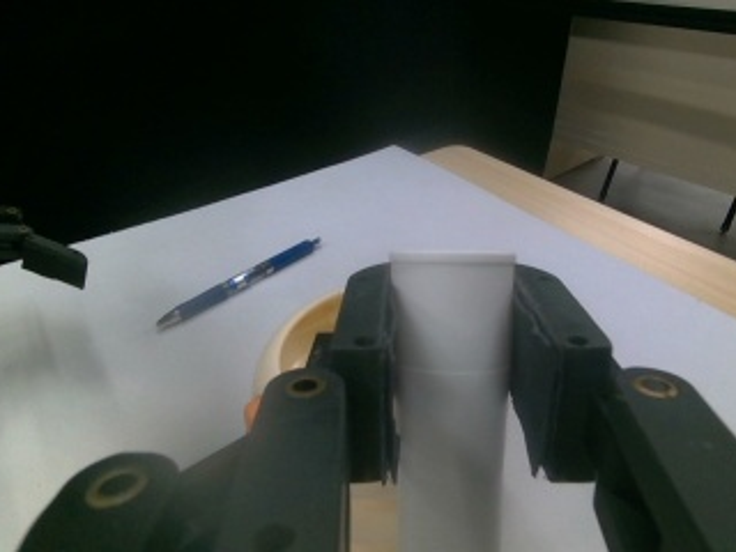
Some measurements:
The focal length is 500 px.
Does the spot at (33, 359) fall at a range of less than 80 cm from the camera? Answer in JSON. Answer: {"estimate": true}
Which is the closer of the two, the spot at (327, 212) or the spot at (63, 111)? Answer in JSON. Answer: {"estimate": "spot at (327, 212)"}
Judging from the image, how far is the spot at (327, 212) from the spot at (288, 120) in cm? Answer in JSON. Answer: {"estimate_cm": 48.3}
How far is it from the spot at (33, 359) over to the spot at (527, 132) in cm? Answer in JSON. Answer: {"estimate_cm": 119.5}
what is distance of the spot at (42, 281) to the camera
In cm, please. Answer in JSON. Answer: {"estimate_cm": 44.5}
